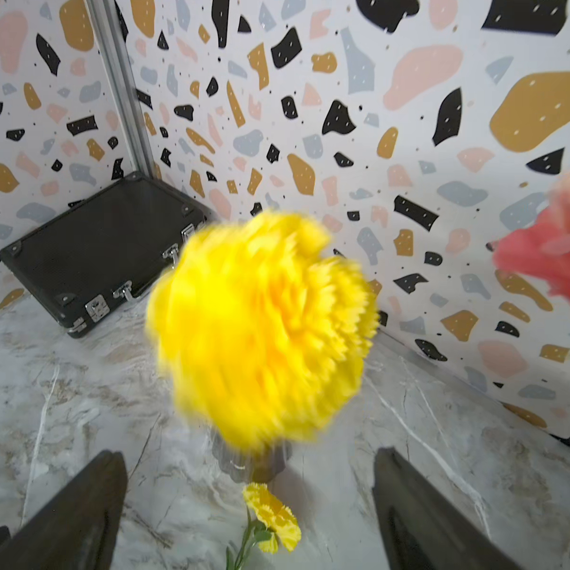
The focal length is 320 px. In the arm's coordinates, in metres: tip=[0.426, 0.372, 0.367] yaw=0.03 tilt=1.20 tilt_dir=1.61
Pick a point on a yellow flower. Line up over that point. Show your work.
Yellow flower: pixel (273, 513)
Going straight down, the gripper lands at: (254, 561)
Error right in the image ≈ 0.020 m
Error up in the image ≈ 0.032 m
Image right, in the arm's axes = (cos(yaw), sin(yaw)) = (cos(0.03), sin(0.03)) = (1.000, 0.030)
Image up, in the arm's axes = (-sin(yaw), cos(yaw)) = (-0.030, 1.000)
Move = error right · image right + error up · image up = 0.020 · (1.000, 0.030) + 0.032 · (-0.030, 1.000) = (0.019, 0.033) m
Target = tip + move = (0.426, 0.372) + (0.019, 0.033) = (0.445, 0.405) m
Distance to move = √(0.019² + 0.033²) = 0.038 m
Lined up before the move (within 0.02 m)? 0.038 ≥ 0.02, so no
